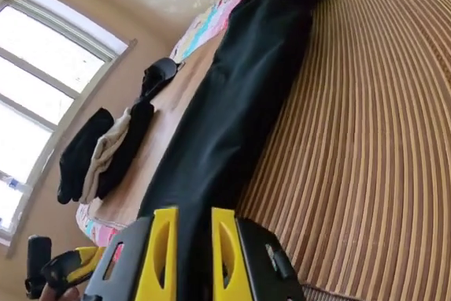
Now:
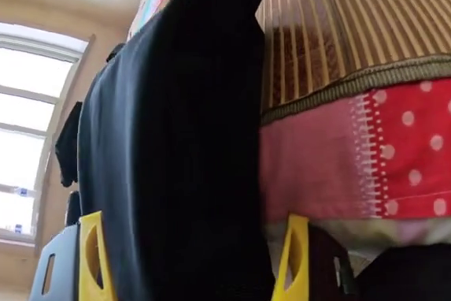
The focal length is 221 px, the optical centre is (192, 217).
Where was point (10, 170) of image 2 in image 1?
[6, 155]
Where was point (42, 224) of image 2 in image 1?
[23, 225]
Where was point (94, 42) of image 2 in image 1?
[134, 47]
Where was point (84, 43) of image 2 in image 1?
[123, 45]
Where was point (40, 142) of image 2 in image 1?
[47, 135]
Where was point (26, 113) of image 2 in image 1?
[41, 100]
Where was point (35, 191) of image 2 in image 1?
[25, 186]
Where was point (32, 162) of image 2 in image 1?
[32, 154]
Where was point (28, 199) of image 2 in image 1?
[16, 193]
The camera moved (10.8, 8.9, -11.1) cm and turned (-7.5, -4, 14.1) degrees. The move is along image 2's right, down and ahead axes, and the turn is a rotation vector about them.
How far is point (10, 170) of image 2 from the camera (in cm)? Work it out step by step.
Match in image 1: (6, 155)
Lens distortion: too large to triangulate
Depth by eye: about 130.2 cm
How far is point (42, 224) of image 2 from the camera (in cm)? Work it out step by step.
Match in image 1: (23, 225)
Lens distortion: too large to triangulate
Depth by eye: about 136.5 cm
